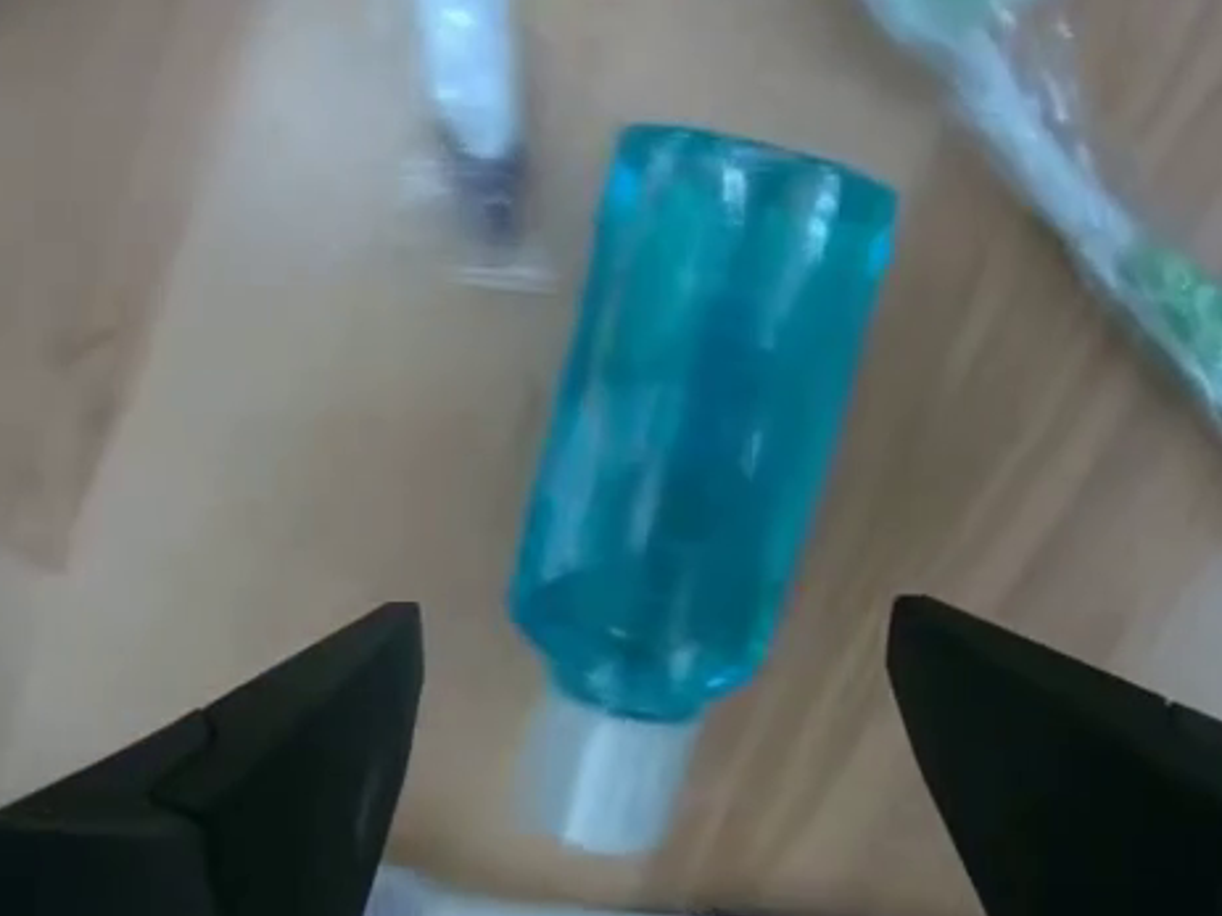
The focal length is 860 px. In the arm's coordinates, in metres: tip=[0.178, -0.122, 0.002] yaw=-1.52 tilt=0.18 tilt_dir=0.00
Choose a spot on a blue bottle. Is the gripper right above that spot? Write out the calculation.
Blue bottle: pixel (703, 423)
Going straight down, the gripper lands at: (667, 621)
Offset right in the image ≈ 0.003 m
Offset up in the image ≈ 0.026 m
Image right, in the arm's axes = (cos(yaw), sin(yaw)) = (cos(-1.52), sin(-1.52)) = (0.051, -0.999)
Image up, in the arm's axes = (-sin(yaw), cos(yaw)) = (0.999, 0.051)
Move = offset right × image right + offset up × image up = 0.003 × (0.051, -0.999) + 0.026 × (0.999, 0.051) = (0.026, -0.002) m
New position = tip + move = (0.178, -0.122) + (0.026, -0.002) = (0.204, -0.124) m
Length of the move = √(0.026² + (-0.002)²) = 0.026 m
Lined up (within 0.02 m)? 0.026 ≥ 0.02, so no
